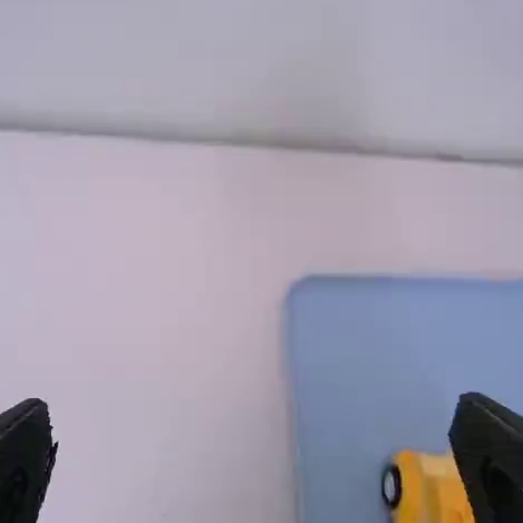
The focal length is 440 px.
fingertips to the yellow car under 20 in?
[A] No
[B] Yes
B
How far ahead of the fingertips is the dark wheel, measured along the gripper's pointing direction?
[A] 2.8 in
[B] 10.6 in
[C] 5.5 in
C
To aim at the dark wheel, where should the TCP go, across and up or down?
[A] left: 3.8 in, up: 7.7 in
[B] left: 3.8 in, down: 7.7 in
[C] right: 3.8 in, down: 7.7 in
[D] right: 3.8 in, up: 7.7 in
C
